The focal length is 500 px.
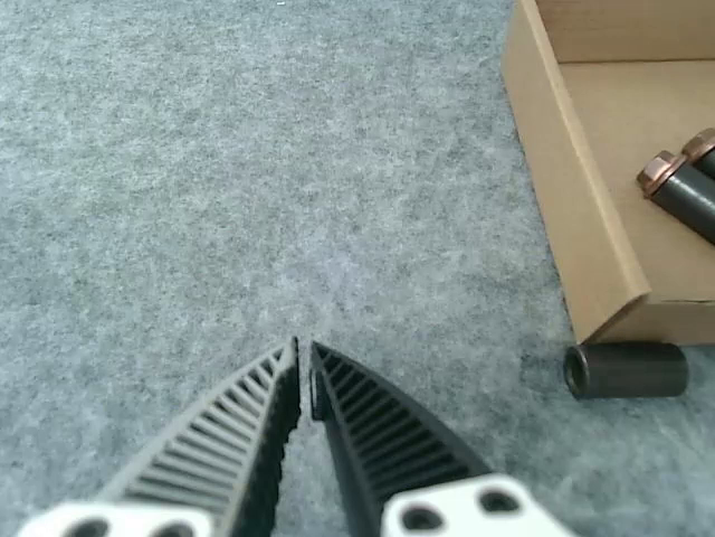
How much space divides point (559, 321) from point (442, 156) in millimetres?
78

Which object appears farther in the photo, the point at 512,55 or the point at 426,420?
the point at 512,55

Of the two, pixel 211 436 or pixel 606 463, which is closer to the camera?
pixel 211 436

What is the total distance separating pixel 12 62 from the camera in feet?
0.751

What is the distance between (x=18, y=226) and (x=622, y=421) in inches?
8.70

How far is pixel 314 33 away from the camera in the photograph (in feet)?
0.780

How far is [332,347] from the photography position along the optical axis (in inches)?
6.56

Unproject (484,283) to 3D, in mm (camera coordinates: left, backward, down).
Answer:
(-45, -175, 3)

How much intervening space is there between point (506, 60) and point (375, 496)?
206mm

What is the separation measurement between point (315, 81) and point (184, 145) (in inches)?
2.51

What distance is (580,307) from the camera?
16.6cm

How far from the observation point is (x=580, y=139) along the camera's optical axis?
16.9cm

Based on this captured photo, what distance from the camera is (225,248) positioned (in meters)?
0.182

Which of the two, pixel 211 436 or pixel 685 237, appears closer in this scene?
pixel 211 436

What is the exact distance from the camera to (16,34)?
0.785 ft

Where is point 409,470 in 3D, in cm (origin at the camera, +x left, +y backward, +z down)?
(-0.9, -8.9, 3.5)

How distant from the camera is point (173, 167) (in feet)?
0.654
